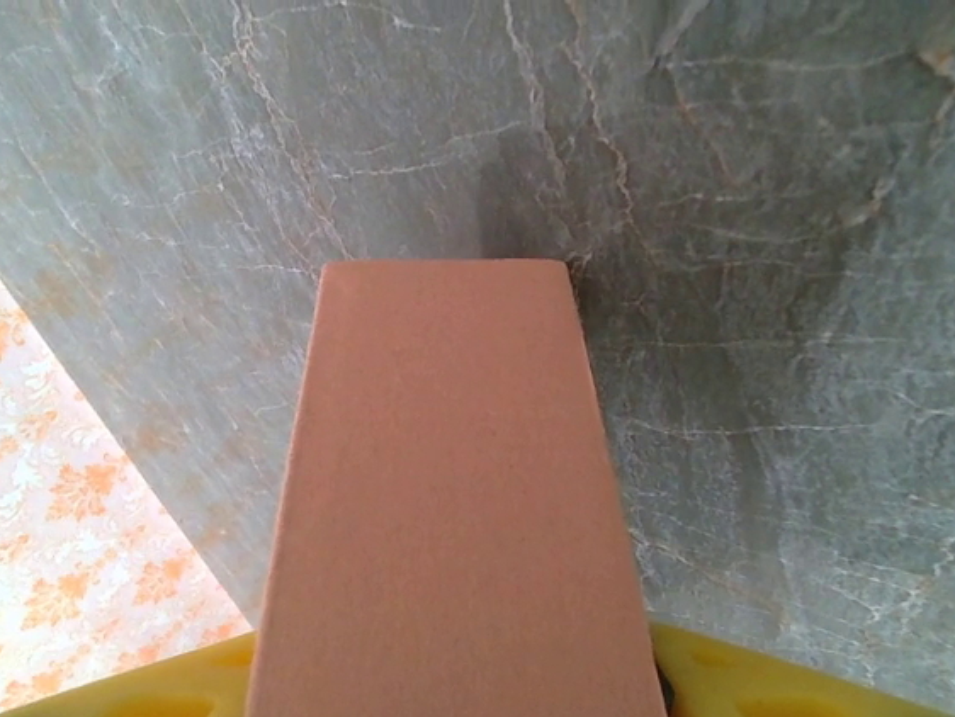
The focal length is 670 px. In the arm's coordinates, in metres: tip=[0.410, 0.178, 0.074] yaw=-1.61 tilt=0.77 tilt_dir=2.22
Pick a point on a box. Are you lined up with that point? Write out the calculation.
Box: at (452, 546)
Spot straight below the gripper: (659, 402)
Offset right in the image ≈ -0.004 m
Offset up in the image ≈ 0.027 m (measured parallel to the ground, though from here the point appears below the landing spot)
Image right, in the arm's axes = (cos(yaw), sin(yaw)) = (cos(-1.61), sin(-1.61)) = (-0.039, -0.999)
Image up, in the arm's axes = (-sin(yaw), cos(yaw)) = (0.999, -0.039)
Move = offset right × image right + offset up × image up = -0.004 × (-0.039, -0.999) + 0.027 × (0.999, -0.039) = (0.027, 0.003) m
Goal = tip + move = (0.410, 0.178) + (0.027, 0.003) = (0.437, 0.181) m
Length of the move = √(0.027² + 0.003²) = 0.027 m
Lined up (within 0.02 m)? 0.027 ≥ 0.02, so no
